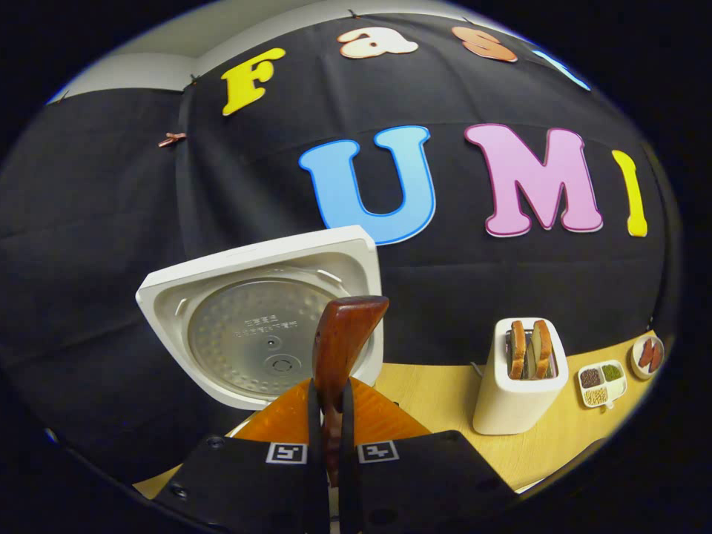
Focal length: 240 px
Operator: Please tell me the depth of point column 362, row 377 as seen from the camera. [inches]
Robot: 10.0 inches
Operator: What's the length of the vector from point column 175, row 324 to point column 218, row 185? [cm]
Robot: 58.5 centimetres
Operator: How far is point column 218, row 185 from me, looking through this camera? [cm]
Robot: 59.2 centimetres
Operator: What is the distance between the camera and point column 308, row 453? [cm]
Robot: 5.8 centimetres
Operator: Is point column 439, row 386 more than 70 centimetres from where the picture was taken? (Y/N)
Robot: N
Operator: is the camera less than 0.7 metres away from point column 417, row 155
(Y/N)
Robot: Y
